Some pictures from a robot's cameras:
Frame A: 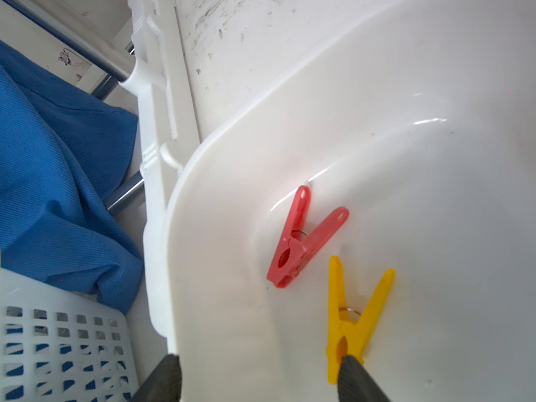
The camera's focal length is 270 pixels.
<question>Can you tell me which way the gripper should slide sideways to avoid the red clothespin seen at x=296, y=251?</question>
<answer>Left.</answer>
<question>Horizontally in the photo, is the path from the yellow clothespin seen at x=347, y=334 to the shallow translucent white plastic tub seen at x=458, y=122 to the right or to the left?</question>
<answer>Right.</answer>
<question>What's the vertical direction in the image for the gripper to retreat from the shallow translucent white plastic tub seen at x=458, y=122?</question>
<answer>Down.</answer>
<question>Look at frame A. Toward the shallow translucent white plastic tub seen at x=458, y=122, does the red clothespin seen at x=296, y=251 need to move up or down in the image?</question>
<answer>Up.</answer>
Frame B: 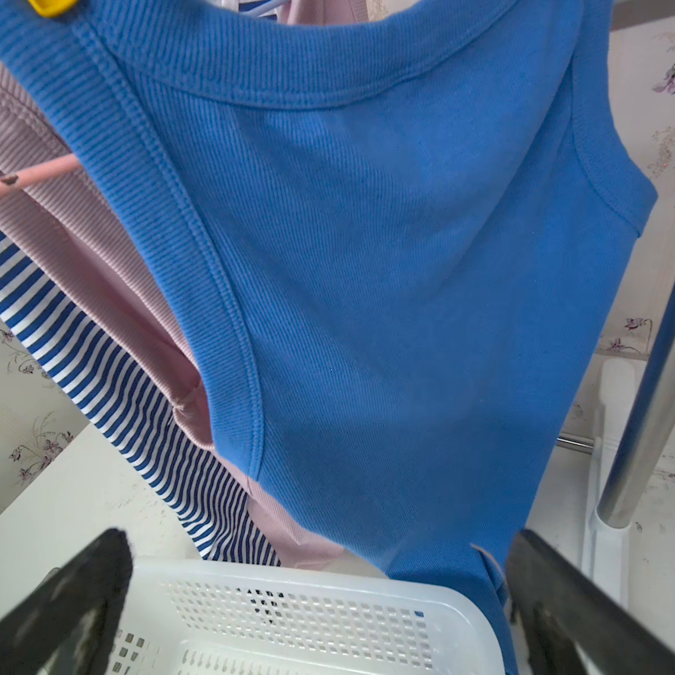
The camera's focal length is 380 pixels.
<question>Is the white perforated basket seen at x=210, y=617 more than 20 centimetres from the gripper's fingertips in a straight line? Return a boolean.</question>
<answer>True</answer>
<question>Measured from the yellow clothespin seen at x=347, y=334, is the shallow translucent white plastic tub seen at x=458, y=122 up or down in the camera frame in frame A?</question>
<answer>Up.</answer>
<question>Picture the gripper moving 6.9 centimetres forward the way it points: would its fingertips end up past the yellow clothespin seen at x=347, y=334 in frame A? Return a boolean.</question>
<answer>True</answer>
